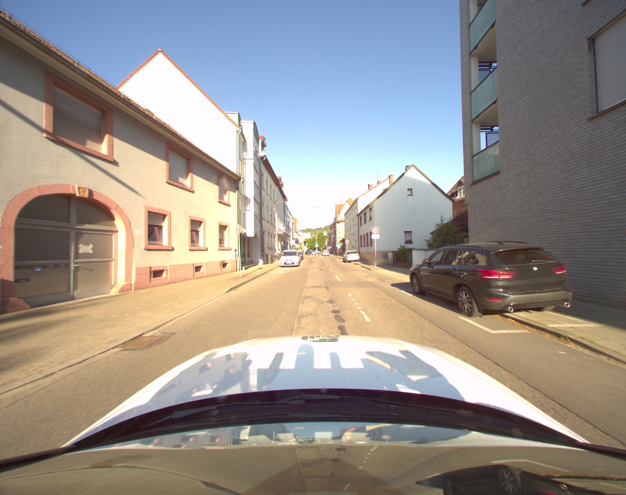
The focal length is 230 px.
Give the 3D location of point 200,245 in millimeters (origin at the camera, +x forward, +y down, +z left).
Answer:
(12899, -8, 6420)

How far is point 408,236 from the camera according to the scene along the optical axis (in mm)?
27869

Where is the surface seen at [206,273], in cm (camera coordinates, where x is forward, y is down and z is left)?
(1313, 150, 624)

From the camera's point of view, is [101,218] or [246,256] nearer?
[101,218]

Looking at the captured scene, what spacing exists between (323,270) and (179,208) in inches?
395

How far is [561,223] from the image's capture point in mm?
6477

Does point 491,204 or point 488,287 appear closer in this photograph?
point 488,287

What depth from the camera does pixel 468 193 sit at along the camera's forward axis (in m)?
10.3

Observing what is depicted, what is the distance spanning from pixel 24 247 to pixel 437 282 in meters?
11.0

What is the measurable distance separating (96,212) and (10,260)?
12.7 feet

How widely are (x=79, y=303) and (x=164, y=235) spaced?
462cm

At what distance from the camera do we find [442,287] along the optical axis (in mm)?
6278

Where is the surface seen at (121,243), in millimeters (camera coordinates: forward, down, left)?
(8597, -79, 7185)

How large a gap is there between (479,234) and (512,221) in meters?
1.63

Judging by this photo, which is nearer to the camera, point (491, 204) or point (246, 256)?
point (491, 204)

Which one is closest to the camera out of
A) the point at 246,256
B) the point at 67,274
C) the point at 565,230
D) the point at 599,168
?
the point at 599,168

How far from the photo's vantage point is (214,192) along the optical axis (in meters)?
14.3

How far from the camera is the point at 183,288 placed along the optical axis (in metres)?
9.10

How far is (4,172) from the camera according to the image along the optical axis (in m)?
5.62

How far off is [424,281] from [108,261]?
35.6 feet

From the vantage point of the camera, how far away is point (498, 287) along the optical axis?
4.62m

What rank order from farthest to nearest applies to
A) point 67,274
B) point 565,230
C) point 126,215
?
point 126,215 > point 67,274 > point 565,230

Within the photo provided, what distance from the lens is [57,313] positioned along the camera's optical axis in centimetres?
549
